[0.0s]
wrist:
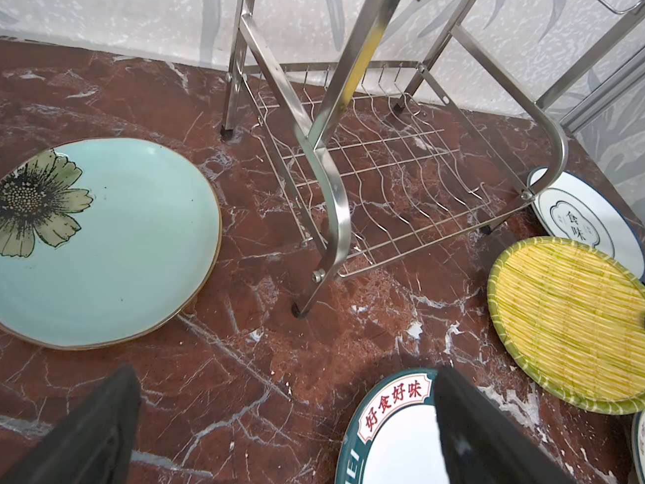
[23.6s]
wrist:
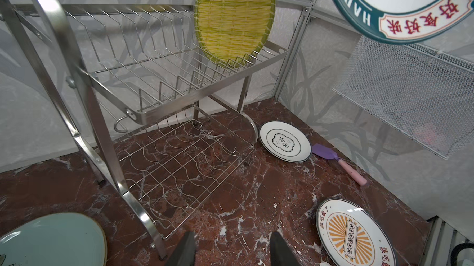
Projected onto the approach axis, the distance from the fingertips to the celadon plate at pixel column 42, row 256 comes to 5.4 in.
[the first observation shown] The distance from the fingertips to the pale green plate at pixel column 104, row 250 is 10.6 in.
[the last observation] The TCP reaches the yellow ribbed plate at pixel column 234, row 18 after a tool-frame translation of 0.1 in right, 5.1 in up and 13.8 in forward.
